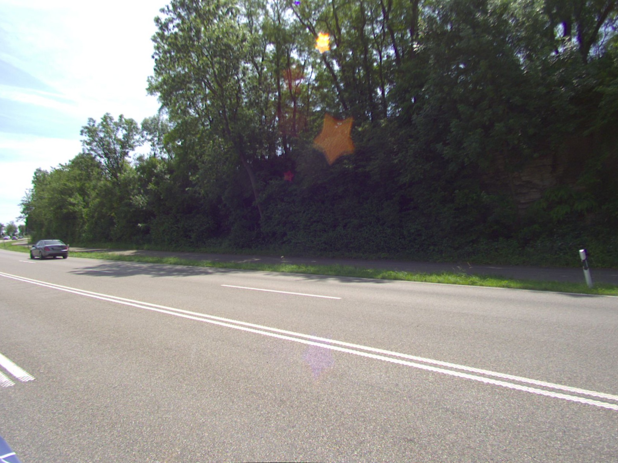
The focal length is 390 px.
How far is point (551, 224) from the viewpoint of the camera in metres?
17.7

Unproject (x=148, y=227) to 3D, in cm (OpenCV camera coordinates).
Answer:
(-1681, -43, 3910)

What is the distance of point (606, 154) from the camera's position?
50.9 feet

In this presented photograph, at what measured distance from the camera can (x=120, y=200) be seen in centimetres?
4318

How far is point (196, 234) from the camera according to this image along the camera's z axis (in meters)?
32.3

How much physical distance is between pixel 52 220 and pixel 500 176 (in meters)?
72.4

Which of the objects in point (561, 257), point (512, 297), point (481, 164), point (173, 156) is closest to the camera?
point (512, 297)

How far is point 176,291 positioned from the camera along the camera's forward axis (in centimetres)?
1042

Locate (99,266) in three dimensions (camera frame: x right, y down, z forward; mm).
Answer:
(-11864, 1908, 21030)

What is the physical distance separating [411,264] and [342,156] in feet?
24.9

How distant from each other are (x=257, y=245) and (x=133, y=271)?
1188cm

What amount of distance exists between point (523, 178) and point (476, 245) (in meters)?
4.36

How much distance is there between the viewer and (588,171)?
16583 millimetres

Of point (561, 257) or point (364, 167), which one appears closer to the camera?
point (561, 257)

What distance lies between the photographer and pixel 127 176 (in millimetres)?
41886

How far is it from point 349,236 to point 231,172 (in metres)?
11.0

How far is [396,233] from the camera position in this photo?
68.9 feet

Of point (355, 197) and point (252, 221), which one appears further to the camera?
point (252, 221)

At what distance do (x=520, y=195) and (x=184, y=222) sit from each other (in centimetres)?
2599

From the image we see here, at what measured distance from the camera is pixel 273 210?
27030mm

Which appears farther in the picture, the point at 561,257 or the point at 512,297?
the point at 561,257

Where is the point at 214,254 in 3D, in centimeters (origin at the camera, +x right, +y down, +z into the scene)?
(-742, 177, 2960)

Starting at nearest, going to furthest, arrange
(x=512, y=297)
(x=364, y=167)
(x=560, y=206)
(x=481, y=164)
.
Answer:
(x=512, y=297) < (x=560, y=206) < (x=481, y=164) < (x=364, y=167)
